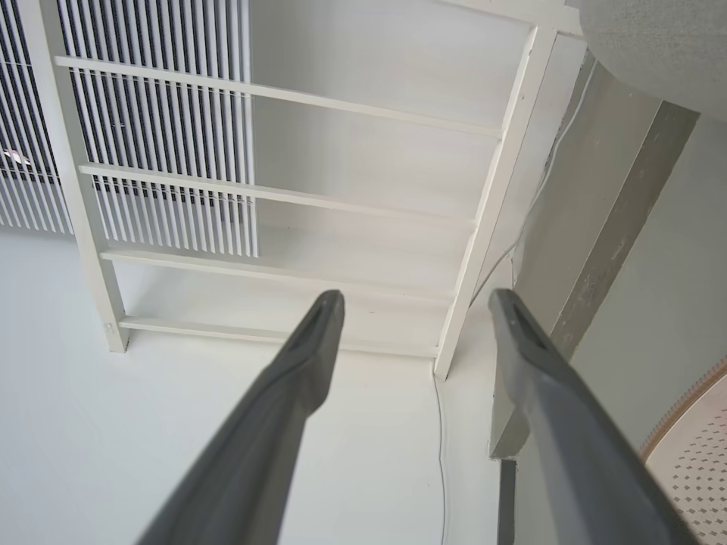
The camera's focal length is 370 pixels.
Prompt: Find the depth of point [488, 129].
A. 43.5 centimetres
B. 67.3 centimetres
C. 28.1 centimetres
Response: B.

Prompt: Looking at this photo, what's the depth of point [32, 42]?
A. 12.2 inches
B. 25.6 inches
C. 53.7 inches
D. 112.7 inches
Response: B.

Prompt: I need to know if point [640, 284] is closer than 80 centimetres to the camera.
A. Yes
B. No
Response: A.

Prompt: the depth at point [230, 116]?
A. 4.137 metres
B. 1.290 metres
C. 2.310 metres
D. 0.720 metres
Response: D.

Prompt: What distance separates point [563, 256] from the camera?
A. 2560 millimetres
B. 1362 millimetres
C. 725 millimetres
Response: C.

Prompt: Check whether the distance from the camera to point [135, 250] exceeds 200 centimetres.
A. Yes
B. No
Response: B.

